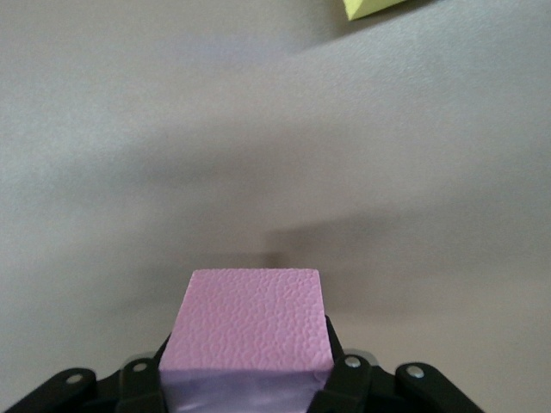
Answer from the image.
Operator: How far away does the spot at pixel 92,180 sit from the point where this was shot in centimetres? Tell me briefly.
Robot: Close to 19.8 centimetres.
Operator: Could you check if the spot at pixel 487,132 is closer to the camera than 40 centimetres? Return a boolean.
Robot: true
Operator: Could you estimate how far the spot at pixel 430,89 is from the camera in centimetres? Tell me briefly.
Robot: Depth: 17.1 centimetres.
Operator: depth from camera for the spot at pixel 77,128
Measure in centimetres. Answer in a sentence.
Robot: The camera is 18.9 centimetres from the spot at pixel 77,128.
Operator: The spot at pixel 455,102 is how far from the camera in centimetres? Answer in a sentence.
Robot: That's 17.2 centimetres.
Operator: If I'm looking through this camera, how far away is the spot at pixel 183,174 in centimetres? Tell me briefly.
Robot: Roughly 19.3 centimetres from the viewpoint.
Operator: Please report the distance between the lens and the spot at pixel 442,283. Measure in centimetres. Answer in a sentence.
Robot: It's 20.5 centimetres away.
